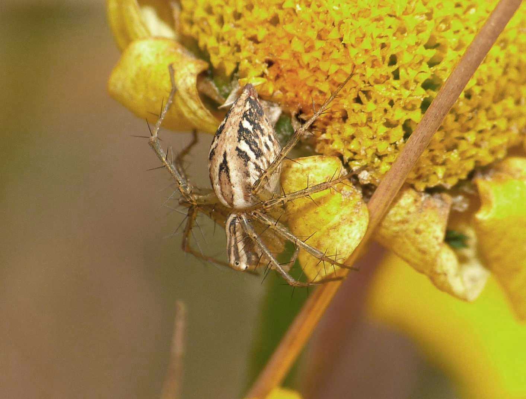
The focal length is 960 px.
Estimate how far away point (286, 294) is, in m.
0.054
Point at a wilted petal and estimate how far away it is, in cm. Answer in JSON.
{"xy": [323, 212], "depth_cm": 4.9}
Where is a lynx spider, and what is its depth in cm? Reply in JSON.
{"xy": [245, 183], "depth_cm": 5.0}
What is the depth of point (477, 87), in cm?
4.9
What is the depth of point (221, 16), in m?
0.051
